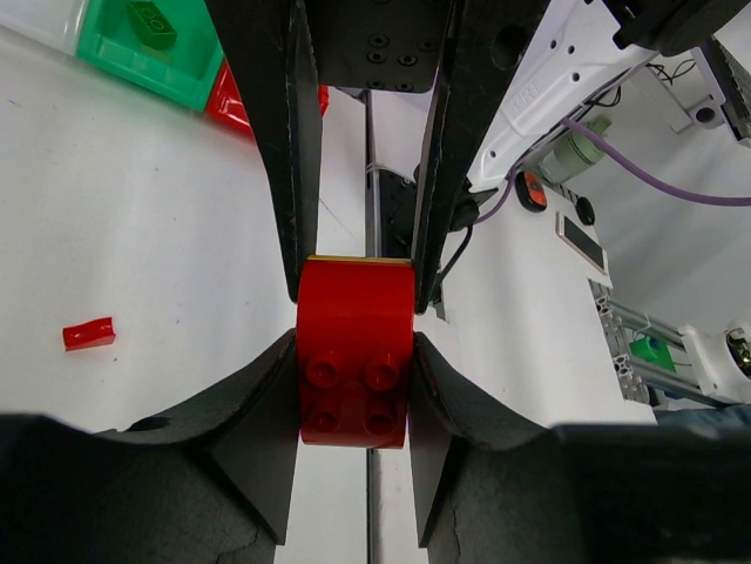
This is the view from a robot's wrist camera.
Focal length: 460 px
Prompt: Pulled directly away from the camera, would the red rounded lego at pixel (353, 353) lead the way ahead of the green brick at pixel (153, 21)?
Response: no

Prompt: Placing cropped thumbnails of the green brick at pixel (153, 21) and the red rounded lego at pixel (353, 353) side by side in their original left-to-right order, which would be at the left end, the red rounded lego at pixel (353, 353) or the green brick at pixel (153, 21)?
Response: the green brick

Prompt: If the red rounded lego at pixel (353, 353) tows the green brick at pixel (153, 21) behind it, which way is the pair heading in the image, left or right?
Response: right

